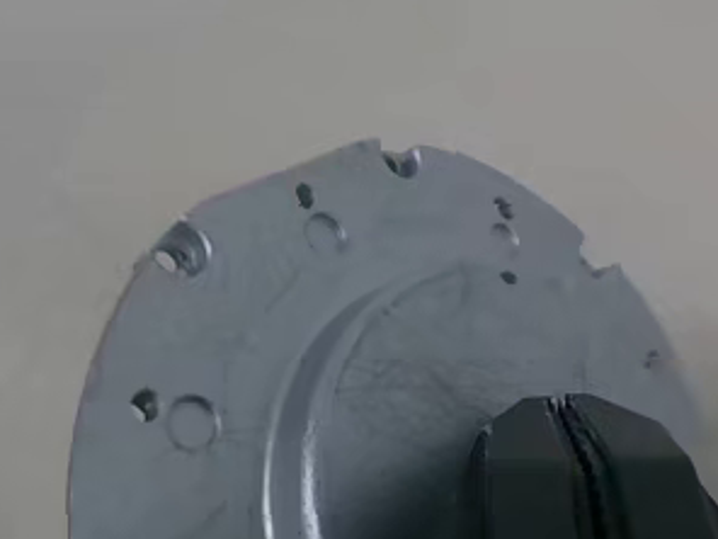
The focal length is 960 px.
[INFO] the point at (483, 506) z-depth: 73 mm
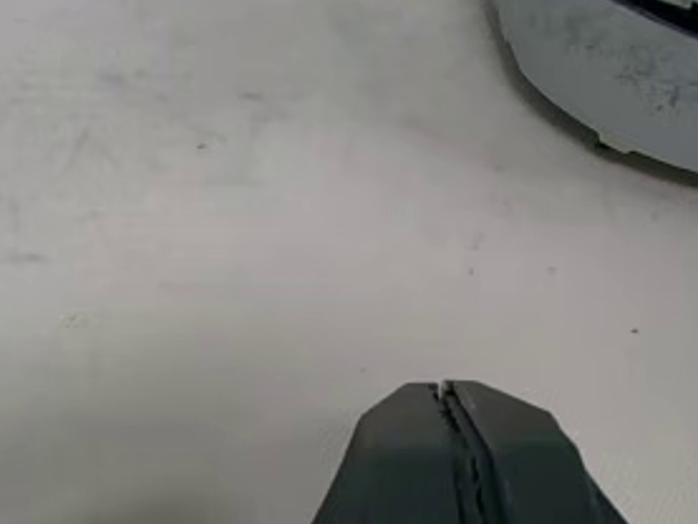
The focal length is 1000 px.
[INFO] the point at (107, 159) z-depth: 167 mm
